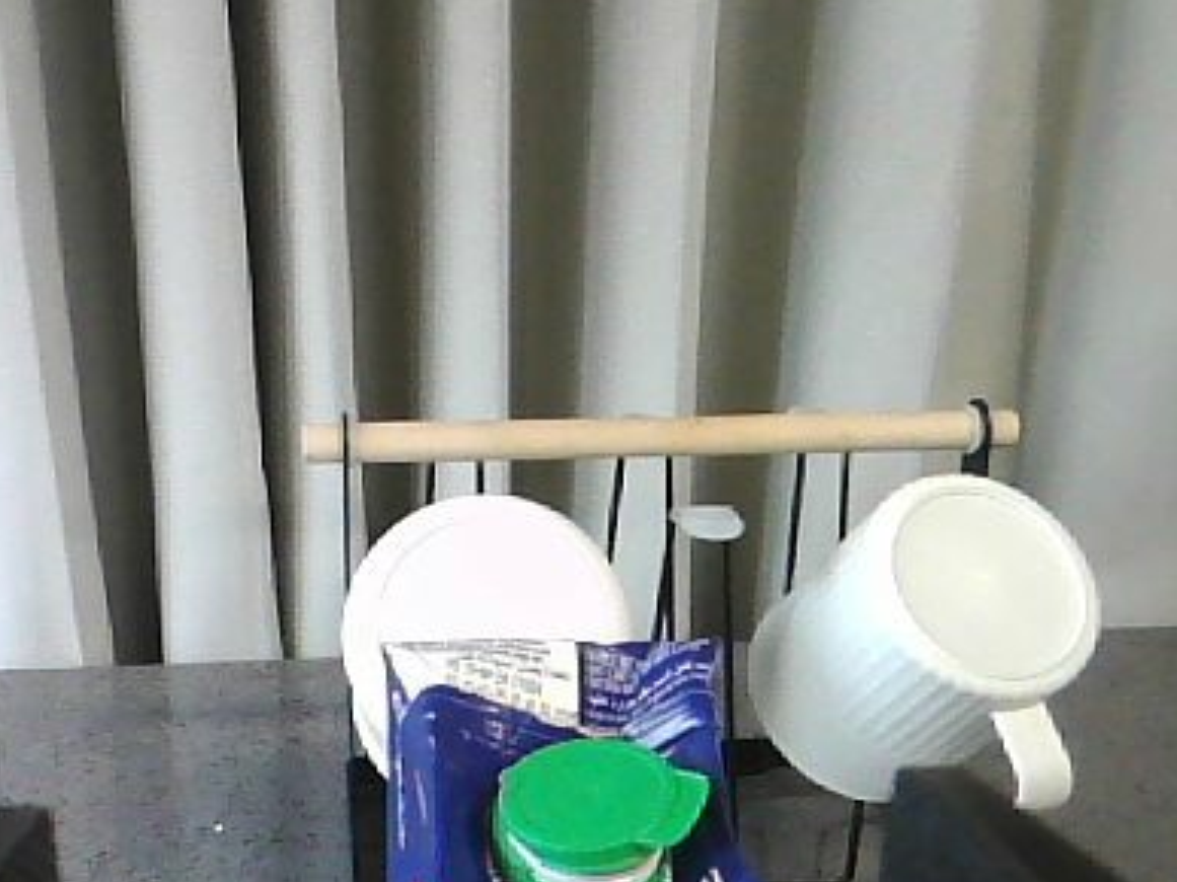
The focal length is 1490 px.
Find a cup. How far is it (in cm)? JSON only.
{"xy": [944, 621], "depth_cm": 43.9}
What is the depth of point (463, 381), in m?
0.670
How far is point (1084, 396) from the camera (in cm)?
73.6
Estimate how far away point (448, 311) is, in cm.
66.0
